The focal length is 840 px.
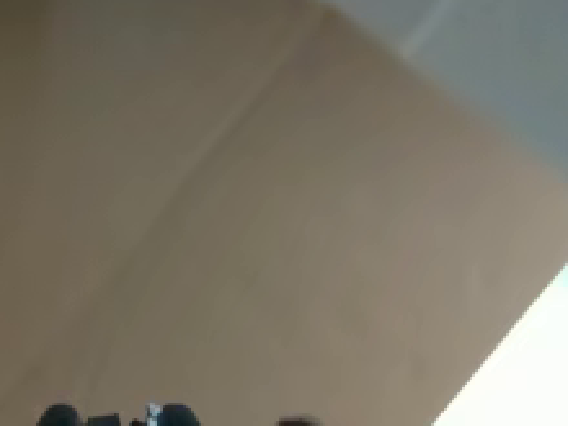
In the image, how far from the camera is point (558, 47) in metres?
3.564

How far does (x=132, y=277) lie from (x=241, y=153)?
0.203 meters

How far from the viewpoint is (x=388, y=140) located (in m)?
1.053

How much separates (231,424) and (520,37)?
2.875m

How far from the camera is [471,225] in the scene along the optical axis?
1057mm

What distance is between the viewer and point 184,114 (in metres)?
1.041

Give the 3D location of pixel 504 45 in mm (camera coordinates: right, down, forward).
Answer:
(860, -679, 3552)

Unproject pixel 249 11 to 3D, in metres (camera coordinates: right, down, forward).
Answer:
(-0.046, -0.252, 1.049)

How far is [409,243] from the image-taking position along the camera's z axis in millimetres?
1052

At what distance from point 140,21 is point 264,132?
21.1 cm

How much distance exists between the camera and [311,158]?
1.047 metres

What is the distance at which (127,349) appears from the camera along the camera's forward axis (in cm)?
102.9

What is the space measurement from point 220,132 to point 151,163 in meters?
0.095

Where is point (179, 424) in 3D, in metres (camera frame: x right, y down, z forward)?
(-0.011, 0.022, 0.087)

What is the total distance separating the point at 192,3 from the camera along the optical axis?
104.6cm

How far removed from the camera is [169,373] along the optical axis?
1031 mm

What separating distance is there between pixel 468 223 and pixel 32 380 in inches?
22.11

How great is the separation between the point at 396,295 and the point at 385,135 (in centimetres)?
19.1
